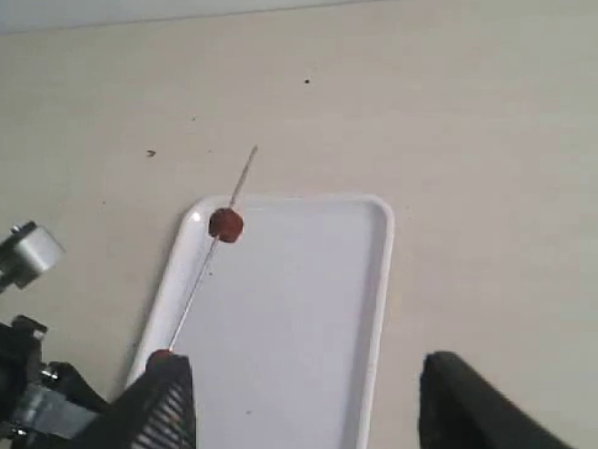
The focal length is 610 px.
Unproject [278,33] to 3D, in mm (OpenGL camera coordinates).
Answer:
(-23, 210, -672)

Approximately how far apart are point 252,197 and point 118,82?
0.272 metres

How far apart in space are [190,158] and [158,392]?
52.4 centimetres

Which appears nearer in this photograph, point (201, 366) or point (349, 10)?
point (201, 366)

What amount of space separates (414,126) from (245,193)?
0.164m

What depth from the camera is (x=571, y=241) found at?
1.457 feet

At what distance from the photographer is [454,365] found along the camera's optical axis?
10.8cm

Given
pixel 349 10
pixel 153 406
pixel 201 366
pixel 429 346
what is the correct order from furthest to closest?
pixel 349 10, pixel 201 366, pixel 429 346, pixel 153 406

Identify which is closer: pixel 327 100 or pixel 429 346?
pixel 429 346

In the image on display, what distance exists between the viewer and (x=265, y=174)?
0.565 m

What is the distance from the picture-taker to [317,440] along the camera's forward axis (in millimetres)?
421

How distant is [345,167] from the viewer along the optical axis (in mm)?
542

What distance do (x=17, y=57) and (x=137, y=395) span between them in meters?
0.820

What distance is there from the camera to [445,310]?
1.455 feet

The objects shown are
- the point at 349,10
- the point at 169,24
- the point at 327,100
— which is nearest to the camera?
the point at 327,100

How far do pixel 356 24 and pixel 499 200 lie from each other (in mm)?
269

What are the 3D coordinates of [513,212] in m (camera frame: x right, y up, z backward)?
(0.165, 0.009, -0.470)

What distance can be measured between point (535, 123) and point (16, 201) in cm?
52.0

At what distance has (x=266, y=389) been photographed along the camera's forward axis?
1.483 ft

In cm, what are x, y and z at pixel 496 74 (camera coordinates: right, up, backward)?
(17.7, 13.4, -54.8)

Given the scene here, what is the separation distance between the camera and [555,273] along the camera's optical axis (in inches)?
17.13

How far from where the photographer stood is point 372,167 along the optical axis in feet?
1.750

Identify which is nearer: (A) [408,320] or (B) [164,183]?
(A) [408,320]
